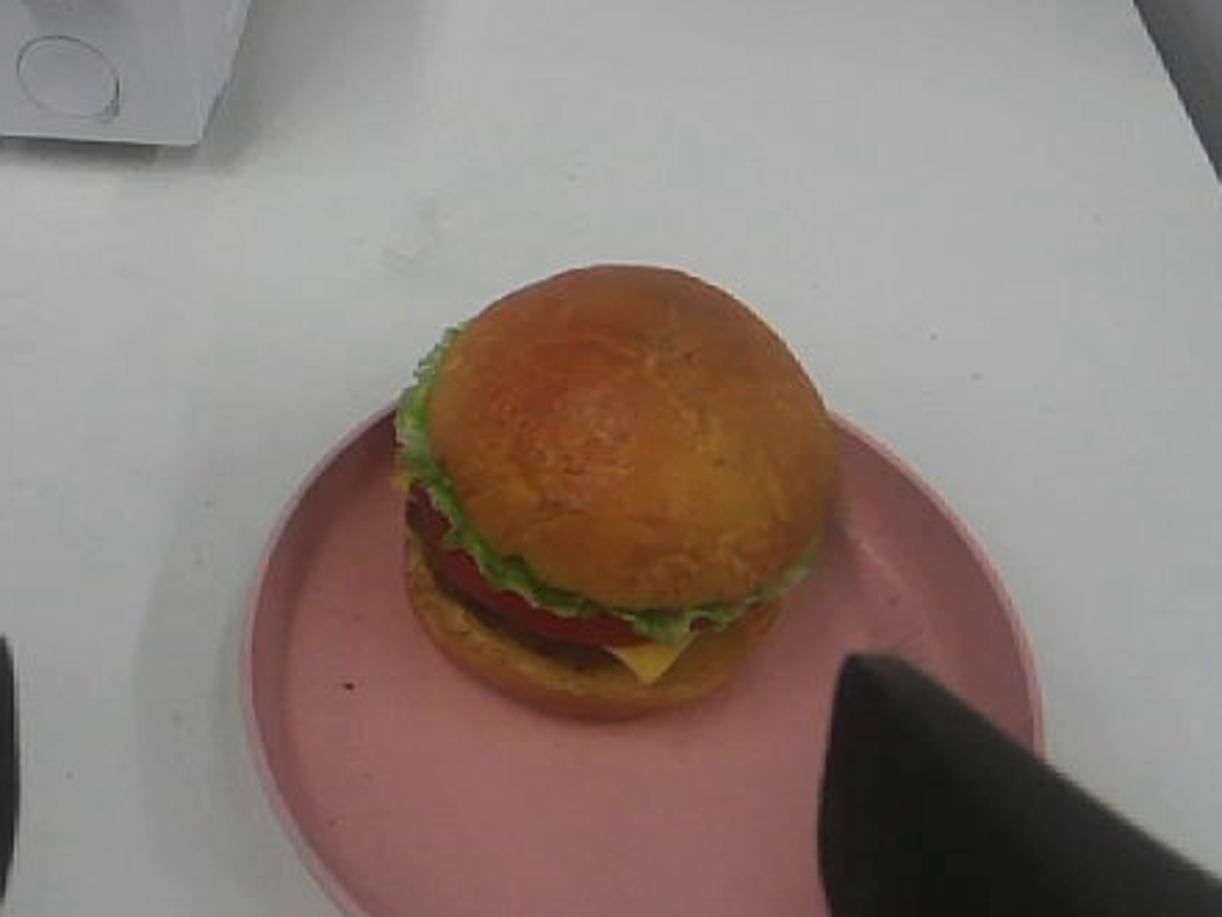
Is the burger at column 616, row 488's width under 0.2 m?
Yes
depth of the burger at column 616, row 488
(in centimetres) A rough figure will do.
Roughly 33 cm.
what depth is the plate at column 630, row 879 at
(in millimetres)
345 mm from the camera.
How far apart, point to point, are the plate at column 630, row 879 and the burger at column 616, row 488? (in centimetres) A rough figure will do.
I'd say 10 cm.
